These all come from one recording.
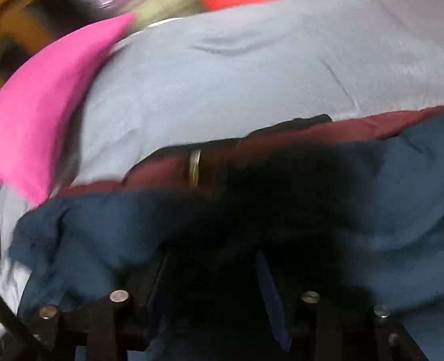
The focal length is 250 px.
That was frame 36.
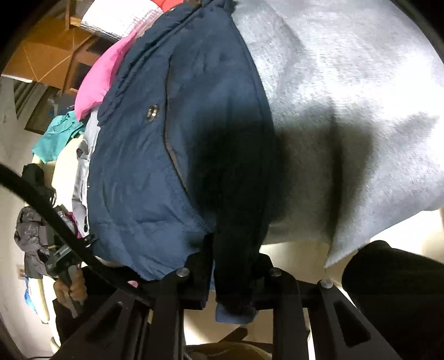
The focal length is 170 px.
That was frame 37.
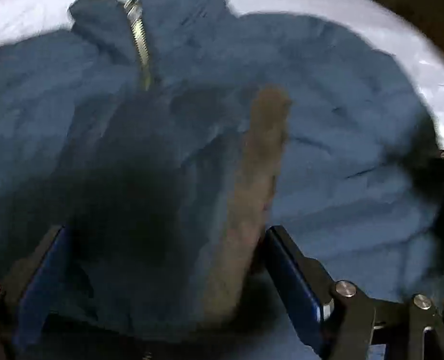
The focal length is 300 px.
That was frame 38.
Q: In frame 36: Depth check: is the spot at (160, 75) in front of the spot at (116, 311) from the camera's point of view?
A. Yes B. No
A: B
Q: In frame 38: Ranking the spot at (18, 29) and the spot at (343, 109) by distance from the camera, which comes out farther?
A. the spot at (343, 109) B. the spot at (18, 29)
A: B
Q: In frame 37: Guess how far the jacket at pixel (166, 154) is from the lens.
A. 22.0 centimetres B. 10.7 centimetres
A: B
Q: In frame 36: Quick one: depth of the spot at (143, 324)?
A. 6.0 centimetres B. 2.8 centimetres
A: A
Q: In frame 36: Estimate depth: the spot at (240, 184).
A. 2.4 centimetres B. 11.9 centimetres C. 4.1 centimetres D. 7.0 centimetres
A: B
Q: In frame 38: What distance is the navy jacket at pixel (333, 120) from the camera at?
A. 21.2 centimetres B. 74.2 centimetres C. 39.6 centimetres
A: A
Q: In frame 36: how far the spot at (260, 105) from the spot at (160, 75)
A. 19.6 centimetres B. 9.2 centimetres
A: A
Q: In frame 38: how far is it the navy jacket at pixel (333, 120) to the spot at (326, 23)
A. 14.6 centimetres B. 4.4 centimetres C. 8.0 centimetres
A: A
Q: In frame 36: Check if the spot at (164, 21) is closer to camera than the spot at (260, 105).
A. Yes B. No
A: B
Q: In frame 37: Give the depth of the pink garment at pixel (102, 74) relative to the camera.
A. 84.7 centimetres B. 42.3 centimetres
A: B
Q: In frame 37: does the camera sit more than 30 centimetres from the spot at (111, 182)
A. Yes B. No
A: B
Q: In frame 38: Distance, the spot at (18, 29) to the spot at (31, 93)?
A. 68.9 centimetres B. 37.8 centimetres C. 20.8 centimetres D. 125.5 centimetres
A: C
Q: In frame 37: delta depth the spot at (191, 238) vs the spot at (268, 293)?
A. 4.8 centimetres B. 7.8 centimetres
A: A
